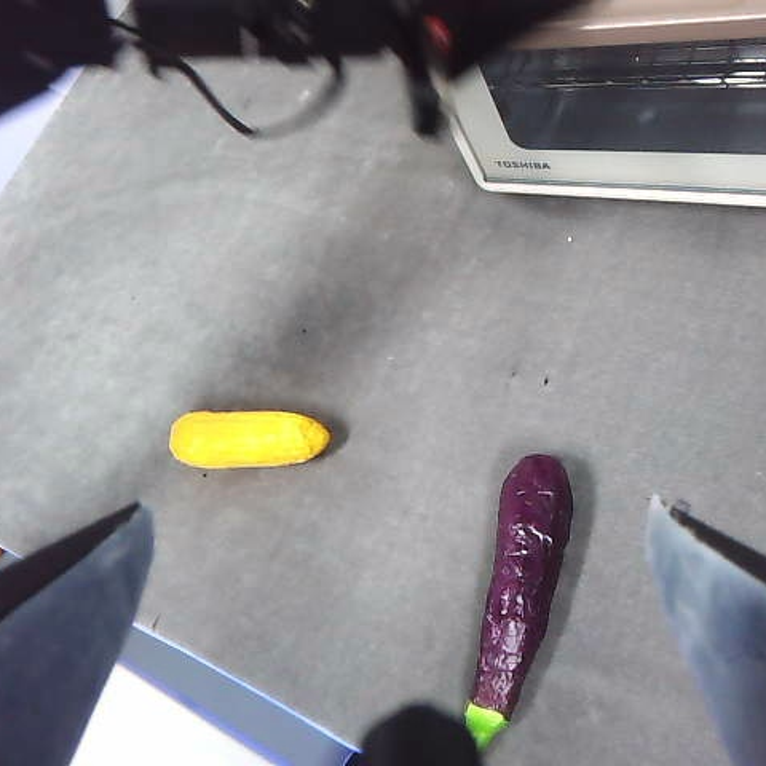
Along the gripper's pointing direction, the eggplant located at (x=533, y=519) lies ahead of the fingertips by 9 inches.
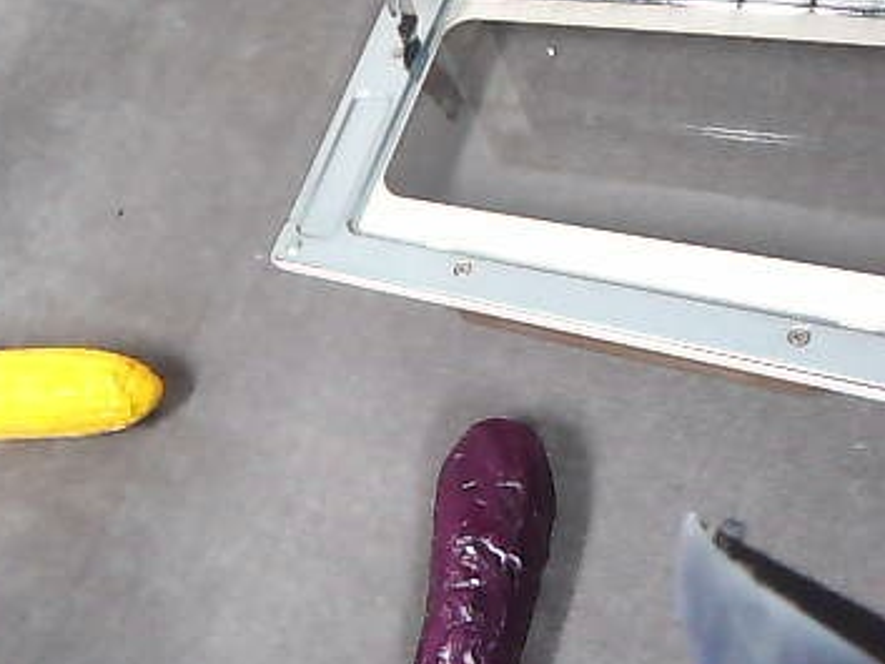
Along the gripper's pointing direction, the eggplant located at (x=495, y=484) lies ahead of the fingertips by 9 inches.
